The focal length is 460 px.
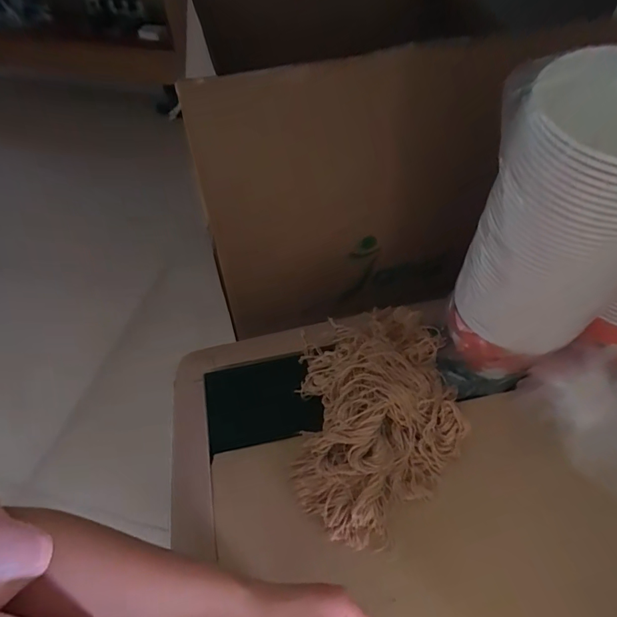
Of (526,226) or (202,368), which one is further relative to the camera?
(202,368)

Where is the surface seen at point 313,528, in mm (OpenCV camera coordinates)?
(6, 277, 575)

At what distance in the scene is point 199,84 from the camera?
1.778 feet

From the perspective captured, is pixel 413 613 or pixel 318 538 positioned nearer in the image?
pixel 318 538

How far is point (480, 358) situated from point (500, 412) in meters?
0.111

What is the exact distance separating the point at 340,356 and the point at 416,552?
1.261 ft

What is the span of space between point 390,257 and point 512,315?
328 millimetres

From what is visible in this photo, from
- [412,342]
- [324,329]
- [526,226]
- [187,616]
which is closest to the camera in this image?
[187,616]

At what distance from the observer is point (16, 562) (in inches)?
11.69

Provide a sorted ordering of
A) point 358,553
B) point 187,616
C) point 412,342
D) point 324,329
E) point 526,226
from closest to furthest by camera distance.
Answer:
point 187,616
point 526,226
point 358,553
point 412,342
point 324,329

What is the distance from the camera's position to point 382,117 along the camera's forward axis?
0.633m

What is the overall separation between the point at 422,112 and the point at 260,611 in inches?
24.86

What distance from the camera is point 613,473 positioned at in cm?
61.6

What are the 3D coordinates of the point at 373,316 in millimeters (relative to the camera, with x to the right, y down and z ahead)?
(108, 13, 758)

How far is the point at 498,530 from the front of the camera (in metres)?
0.721

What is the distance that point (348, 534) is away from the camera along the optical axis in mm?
560

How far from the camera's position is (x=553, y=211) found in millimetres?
395

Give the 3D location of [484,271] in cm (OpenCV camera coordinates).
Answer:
(20.5, -4.3, 53.3)

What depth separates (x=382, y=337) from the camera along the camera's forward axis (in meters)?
0.677

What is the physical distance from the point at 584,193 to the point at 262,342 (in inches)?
19.79

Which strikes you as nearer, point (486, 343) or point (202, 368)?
point (486, 343)

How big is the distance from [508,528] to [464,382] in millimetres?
242

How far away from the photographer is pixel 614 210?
1.260 ft
